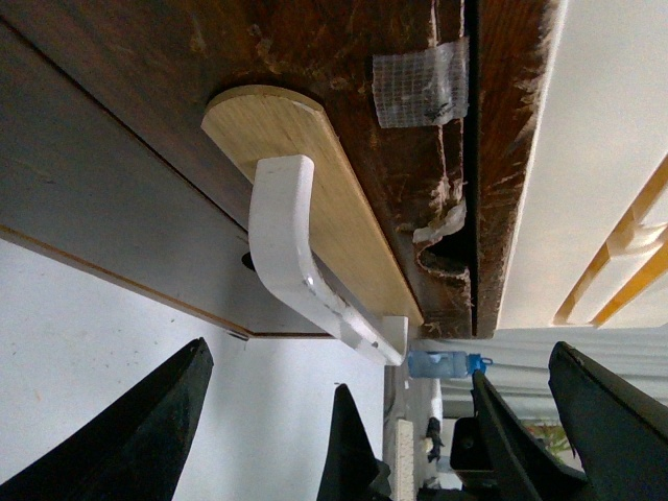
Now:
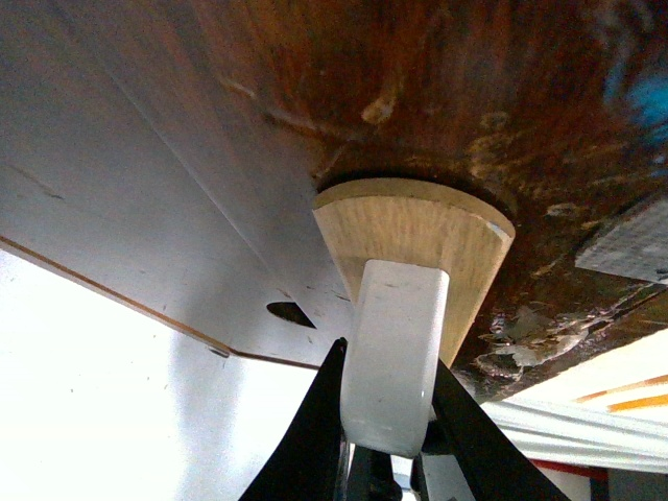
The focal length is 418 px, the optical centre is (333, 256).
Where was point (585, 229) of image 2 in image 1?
[362, 94]
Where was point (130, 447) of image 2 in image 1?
hidden
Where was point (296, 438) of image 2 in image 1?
on the gripper
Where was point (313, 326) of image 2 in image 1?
hidden
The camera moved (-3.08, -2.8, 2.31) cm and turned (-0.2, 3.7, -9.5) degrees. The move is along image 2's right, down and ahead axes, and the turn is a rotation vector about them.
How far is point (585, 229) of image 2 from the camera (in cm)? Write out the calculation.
Match in image 1: (362, 94)
Lens distortion: small
Corrected for the turn = (362, 94) rotated by (0.2, -3.7, 9.5) degrees = (361, 98)
Disparity in x = 361 - 585 = -224 px
Pixels from centre = 361 - 333 = 28 px
Depth = (focal length * move right - pixels from centre * move ahead) / disparity = (418 * (-3.08) - 28 * 2.31) / (-224) = (-1287.44 - 64.68) / (-224) = -1352.12 / (-224) = 6.0 cm
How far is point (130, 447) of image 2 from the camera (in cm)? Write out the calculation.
Match in image 1: hidden, so can't triangulate
Estimated depth: about 23.9 cm
